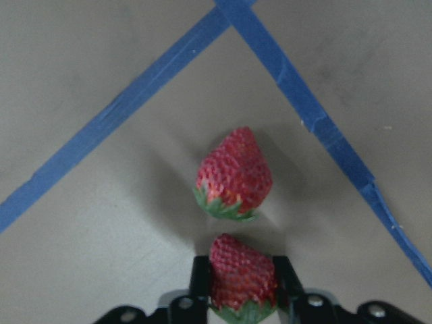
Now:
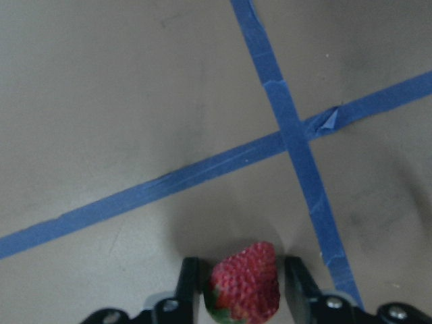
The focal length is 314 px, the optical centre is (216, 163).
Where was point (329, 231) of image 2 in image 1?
[303, 96]
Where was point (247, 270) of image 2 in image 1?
[226, 155]
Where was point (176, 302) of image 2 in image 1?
on the gripper
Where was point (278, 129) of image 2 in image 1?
[214, 4]
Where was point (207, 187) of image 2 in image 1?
[164, 94]
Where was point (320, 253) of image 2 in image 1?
[301, 121]
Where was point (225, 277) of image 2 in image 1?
[208, 169]
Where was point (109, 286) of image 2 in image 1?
[108, 226]
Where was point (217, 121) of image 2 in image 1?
[147, 19]
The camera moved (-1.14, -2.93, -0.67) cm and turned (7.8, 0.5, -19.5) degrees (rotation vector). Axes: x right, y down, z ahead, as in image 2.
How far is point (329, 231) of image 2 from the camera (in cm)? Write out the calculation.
In image 1: (303, 96)
Lens distortion: small
Corrected for the turn = (303, 96) rotated by (-7.8, -0.5, 19.5) degrees = (309, 171)
Parallax in y = 171 - 231 = -60 px
Pixels from centre = 171 - 163 = 8 px
Depth = (focal length × move down - pixels from centre × move ahead) / parallax = (314 × (-2.93) - 8 × (-0.67)) / (-60) = (-920.02 - (-5.36)) / (-60) = -914.66 / (-60) = 15.2 cm
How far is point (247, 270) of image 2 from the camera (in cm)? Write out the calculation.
In image 1: (226, 155)
Lens distortion: small
Corrected for the turn = (226, 155) rotated by (-7.8, -0.5, 19.5) degrees = (218, 200)
Parallax in y = 200 - 270 = -70 px
Pixels from centre = 200 - 163 = 37 px
Depth = (focal length × move down - pixels from centre × move ahead) / parallax = (314 × (-2.93) - 37 × (-0.67)) / (-70) = (-920.02 - (-24.79)) / (-70) = -895.23 / (-70) = 12.8 cm
